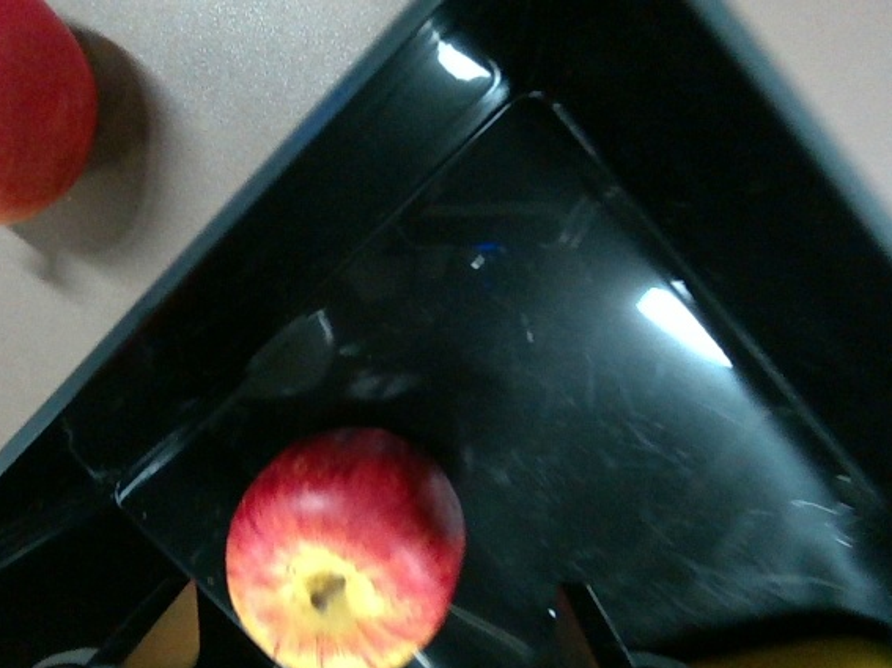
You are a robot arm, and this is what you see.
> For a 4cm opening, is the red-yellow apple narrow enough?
No
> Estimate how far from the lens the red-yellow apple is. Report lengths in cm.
About 16.1cm
